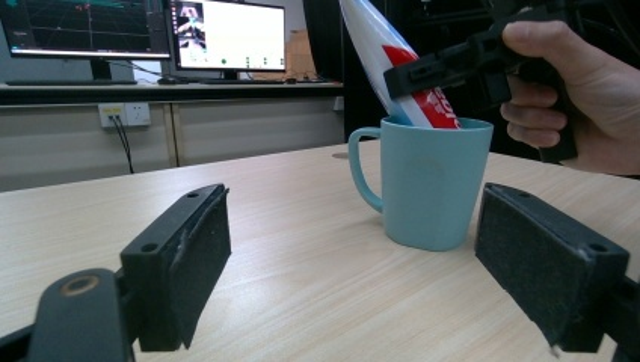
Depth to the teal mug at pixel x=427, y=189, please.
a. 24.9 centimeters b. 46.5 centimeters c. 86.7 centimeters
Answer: a. 24.9 centimeters
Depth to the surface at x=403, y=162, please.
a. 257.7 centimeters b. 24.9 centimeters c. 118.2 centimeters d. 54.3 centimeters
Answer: b. 24.9 centimeters
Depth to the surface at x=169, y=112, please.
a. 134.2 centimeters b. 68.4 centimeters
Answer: a. 134.2 centimeters
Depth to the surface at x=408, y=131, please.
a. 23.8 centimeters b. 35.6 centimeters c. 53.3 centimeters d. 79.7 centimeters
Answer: a. 23.8 centimeters
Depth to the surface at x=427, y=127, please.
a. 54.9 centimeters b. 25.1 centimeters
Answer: b. 25.1 centimeters
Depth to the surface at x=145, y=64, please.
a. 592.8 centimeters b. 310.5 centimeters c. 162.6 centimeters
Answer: c. 162.6 centimeters
